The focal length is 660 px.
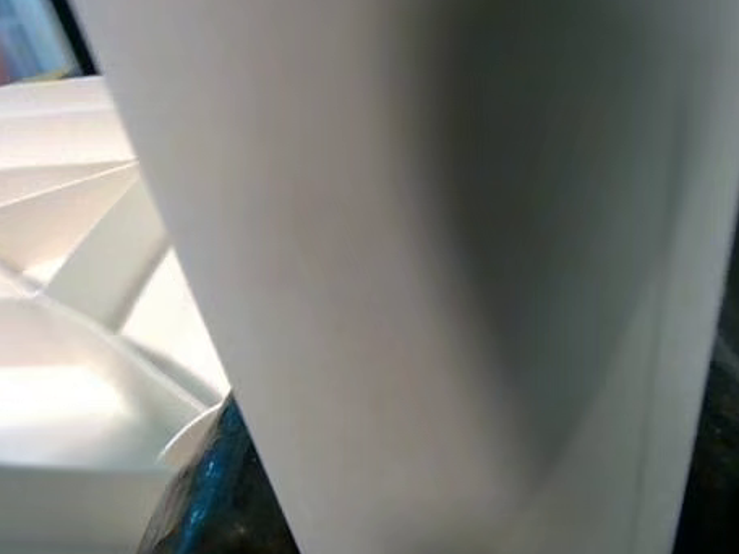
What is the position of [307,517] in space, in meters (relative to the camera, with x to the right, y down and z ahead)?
(-0.005, 0.021, 0.057)

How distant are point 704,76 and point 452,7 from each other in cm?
2.0

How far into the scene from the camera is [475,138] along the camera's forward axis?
42 mm

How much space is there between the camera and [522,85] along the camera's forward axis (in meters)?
0.041

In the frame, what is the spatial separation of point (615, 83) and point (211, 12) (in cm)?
2.6

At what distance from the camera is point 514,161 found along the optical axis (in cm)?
4.3

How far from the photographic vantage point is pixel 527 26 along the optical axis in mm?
39

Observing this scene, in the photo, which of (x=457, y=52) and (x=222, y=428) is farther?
(x=222, y=428)

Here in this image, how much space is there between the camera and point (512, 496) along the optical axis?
0.171 ft

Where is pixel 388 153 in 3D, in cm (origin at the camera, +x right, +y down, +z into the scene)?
(0.1, -0.8, 4.3)

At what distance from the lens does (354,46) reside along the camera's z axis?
0.040 metres

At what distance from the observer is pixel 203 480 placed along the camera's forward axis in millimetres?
63

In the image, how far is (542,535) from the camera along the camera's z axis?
0.176 ft

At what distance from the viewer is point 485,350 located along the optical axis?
0.050m

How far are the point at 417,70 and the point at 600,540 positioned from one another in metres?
0.041

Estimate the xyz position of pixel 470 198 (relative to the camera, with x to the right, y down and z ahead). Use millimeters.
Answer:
(7, -5, 44)

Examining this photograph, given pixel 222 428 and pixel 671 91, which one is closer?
pixel 671 91
